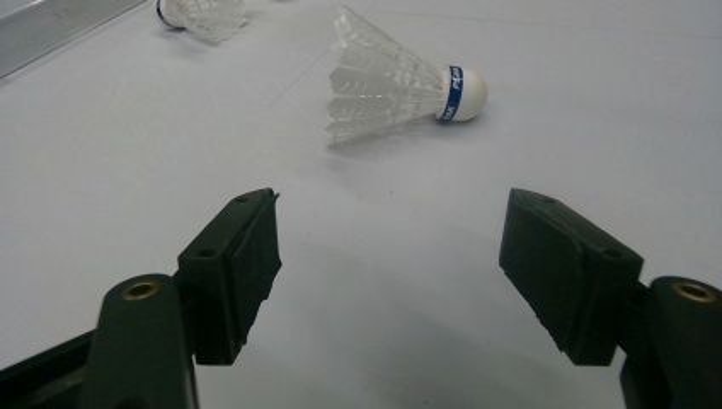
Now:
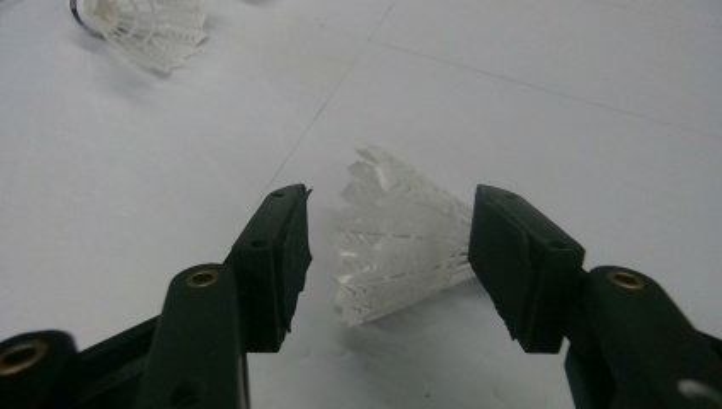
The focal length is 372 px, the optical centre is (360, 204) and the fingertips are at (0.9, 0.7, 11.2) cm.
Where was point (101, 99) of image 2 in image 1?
[170, 60]
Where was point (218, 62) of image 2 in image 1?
[254, 33]
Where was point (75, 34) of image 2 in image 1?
[159, 31]
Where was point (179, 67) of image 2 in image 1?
[227, 39]
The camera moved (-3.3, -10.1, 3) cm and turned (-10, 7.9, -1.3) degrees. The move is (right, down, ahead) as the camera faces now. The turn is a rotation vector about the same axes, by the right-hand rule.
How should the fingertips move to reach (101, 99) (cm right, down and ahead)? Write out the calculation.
Same point in image 1: (170, 60)
Lens distortion: small
With the camera's turn undone = (170, 60) rotated by (10, -7.9, 1.3) degrees = (82, -45)
Disparity in y = -45 - 99 = -144 px
Pixels from centre = -45 - 204 = -249 px
Depth = (focal length × move down - pixels from centre × move ahead) / disparity = (372 × (-10.1) - (-249) × 3) / (-144) = (-3757.2 - (-747)) / (-144) = -3010.2 / (-144) = 20.9 cm
Right of the camera = (x - centre x) × depth / focal length = (101 - 360) × 20.9 / 372 = -14.6 cm
Down from the camera = (y - centre y) × depth / focal length = (99 - 204) × 20.9 / 372 = -5.9 cm
From the fingertips = (right, down, depth) - fingertips = (-14.6, -5.9, 20.9) - (0.9, 0.7, 11.2) = (-15.5, -6.6, 9.7) cm
Between the fingers? no
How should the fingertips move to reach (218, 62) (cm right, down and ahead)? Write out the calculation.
Same point in image 1: (254, 33)
Lens distortion: small
With the camera's turn undone = (254, 33) rotated by (10, -7.9, 1.3) degrees = (186, -70)
Disparity in y = -70 - 62 = -132 px
Pixels from centre = -70 - 204 = -274 px
Depth = (focal length × move down - pixels from centre × move ahead) / disparity = (372 × (-10.1) - (-274) × 3) / (-132) = (-3757.2 - (-822)) / (-132) = -2935.2 / (-132) = 22.2 cm
Right of the camera = (x - centre x) × depth / focal length = (218 - 360) × 22.2 / 372 = -8.5 cm
Down from the camera = (y - centre y) × depth / focal length = (62 - 204) × 22.2 / 372 = -8.5 cm
From the fingertips = (right, down, depth) - fingertips = (-8.5, -8.5, 22.2) - (0.9, 0.7, 11.2) = (-9.4, -9.2, 11.0) cm
Between the fingers? no
